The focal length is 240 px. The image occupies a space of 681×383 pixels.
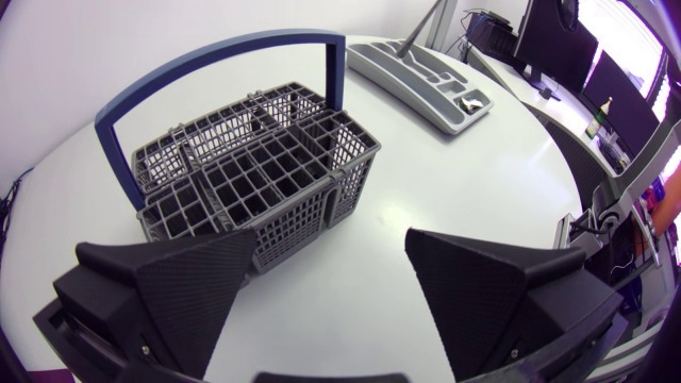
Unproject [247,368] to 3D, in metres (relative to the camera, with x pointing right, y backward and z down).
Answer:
(-0.085, -0.177, 0.200)

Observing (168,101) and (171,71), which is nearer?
(171,71)

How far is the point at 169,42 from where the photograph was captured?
1.451 ft

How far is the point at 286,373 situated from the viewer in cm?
18.0

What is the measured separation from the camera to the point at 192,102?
1.448 feet

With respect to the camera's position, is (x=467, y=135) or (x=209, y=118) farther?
(x=467, y=135)

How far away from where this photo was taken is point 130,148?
0.343 m

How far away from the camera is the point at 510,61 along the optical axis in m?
1.017

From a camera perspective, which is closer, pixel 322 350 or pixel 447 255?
pixel 447 255

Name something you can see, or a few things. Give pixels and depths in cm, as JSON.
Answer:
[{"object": "upright blue handle", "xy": [201, 57], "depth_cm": 12.1}]

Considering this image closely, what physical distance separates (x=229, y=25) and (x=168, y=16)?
17.9cm

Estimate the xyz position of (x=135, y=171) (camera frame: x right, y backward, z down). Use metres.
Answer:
(-0.183, -0.173, -0.002)

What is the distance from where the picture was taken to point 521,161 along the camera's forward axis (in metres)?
0.444

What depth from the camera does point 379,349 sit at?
20.5 centimetres

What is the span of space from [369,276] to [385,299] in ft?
0.113

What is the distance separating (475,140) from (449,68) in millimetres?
288

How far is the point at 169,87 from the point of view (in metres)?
0.477

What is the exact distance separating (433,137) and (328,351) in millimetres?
407
